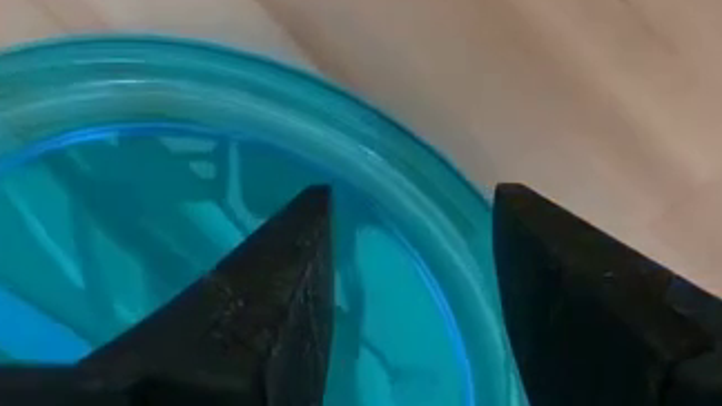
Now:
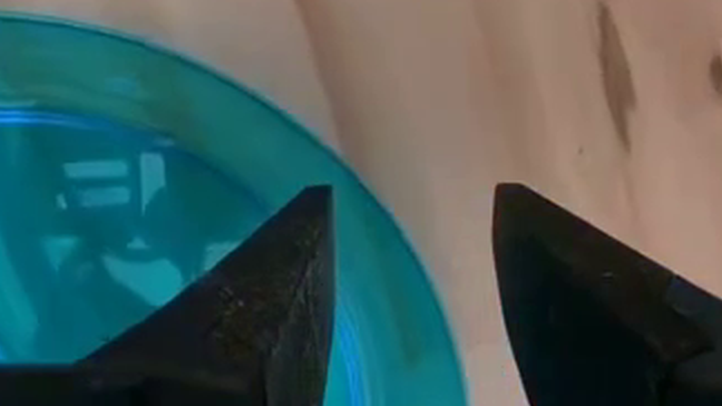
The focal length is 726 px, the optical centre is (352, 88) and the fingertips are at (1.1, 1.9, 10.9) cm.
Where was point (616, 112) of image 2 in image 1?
out of view
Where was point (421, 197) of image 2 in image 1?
[430, 105]
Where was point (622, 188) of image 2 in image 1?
out of view
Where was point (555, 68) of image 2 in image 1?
out of view
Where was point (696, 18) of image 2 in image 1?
out of view
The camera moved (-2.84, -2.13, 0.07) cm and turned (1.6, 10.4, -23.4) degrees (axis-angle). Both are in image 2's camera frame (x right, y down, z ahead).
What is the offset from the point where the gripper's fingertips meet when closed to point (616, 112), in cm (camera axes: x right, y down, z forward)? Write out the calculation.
Same point in image 1: out of view, so can't triangulate
Depth by eye ≈ 14.1 cm
Right of the camera = (x - centre x) · depth / focal length = (616 - 352) · 14.1 / 726 = 5.1 cm
Down from the camera = (y - centre y) · depth / focal length = (112 - 88) · 14.1 / 726 = 0.5 cm
From the fingertips = (right, down, depth) - fingertips = (5.1, 0.5, 14.1) - (1.1, 1.9, 10.9) = (4.0, -1.4, 3.2) cm
Would closing now pinch that exact spot? no
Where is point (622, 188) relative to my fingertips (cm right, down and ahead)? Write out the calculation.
Same point in image 1: out of view, so can't triangulate
Depth by eye ≈ 14.4 cm
Right of the camera = (x - centre x) · depth / focal length = (622 - 352) · 14.4 / 726 = 5.4 cm
Down from the camera = (y - centre y) · depth / focal length = (188 - 88) · 14.4 / 726 = 2.0 cm
From the fingertips = (right, down, depth) - fingertips = (5.4, 2.0, 14.4) - (1.1, 1.9, 10.9) = (4.3, 0.1, 3.5) cm
Would closing now pinch that exact spot? no
